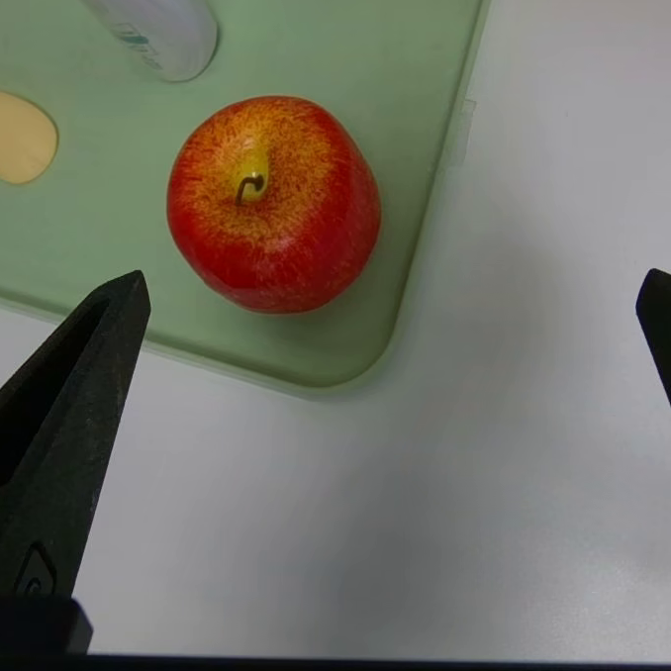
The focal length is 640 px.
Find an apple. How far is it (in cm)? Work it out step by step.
Pixel: (271, 184)
Edges: (209, 119), (339, 292)
Span in the image = √((339 − 209)² + (292 − 119)²) = 216 px
True span ≈ 7.8 cm
Distance from the camera = focal length × true span ÷ span in the image = 640 × 7.8 ÷ 216 = 23.1 cm
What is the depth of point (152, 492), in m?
0.288
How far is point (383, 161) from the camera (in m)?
0.281
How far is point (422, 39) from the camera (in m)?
0.286
